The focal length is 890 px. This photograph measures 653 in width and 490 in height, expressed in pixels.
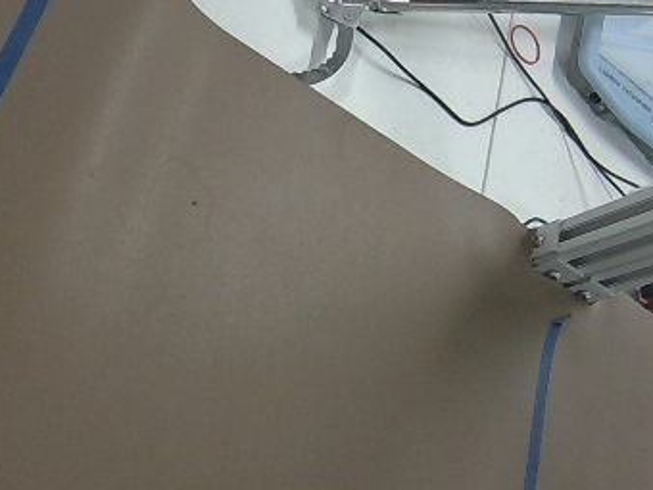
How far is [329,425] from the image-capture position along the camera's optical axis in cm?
50.0

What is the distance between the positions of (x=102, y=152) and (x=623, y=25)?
679mm

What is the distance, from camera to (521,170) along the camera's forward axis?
83.7 cm

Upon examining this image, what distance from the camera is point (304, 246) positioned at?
0.53 metres

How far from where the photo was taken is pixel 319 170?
54.9 cm

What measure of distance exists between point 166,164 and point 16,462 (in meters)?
0.18

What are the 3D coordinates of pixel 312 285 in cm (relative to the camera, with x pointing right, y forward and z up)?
(-0.9, 52.1, -2.4)

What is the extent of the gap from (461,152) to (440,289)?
0.803 ft

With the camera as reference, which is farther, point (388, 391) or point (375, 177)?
point (375, 177)

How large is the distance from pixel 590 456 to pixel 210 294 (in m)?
0.30

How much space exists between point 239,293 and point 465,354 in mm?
168

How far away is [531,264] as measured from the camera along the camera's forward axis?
632 millimetres

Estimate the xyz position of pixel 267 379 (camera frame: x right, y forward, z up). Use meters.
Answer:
(-0.032, 0.485, -0.073)

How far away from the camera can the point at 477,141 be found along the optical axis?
2.664 feet

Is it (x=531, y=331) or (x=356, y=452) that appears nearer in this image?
(x=356, y=452)

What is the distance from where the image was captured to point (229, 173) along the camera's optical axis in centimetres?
50.9

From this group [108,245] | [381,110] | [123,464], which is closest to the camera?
[123,464]

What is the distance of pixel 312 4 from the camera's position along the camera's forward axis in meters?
0.74

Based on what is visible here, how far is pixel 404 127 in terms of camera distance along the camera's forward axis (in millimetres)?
762

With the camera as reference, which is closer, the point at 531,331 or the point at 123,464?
the point at 123,464

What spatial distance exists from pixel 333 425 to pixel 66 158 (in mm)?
206

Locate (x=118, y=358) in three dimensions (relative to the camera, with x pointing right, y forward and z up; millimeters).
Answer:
(-103, 437, -56)

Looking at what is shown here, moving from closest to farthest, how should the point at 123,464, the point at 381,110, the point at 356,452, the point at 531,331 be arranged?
the point at 123,464 → the point at 356,452 → the point at 531,331 → the point at 381,110
